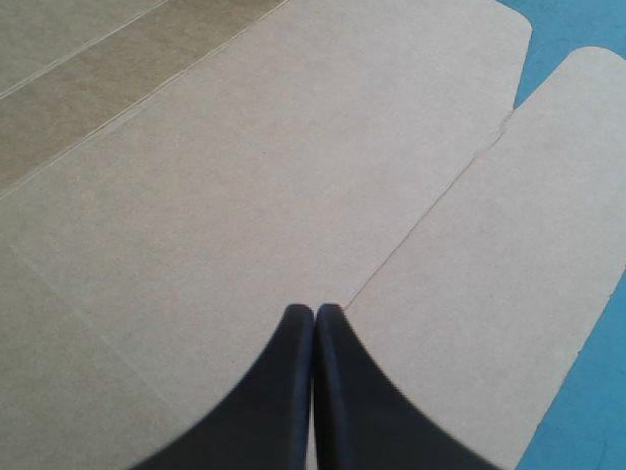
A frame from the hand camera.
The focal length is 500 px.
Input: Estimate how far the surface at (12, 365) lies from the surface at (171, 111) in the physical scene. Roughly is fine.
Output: 18 cm
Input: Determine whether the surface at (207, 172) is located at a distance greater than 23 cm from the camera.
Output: yes
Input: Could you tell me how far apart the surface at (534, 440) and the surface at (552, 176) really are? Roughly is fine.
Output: 15 cm
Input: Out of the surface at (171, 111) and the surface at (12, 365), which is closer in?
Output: the surface at (12, 365)
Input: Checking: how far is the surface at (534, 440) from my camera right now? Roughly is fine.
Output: 23 cm
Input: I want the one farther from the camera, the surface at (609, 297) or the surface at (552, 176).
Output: the surface at (552, 176)
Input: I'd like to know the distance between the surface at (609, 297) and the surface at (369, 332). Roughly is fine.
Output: 13 cm
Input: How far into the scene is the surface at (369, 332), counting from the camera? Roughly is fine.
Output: 25 cm
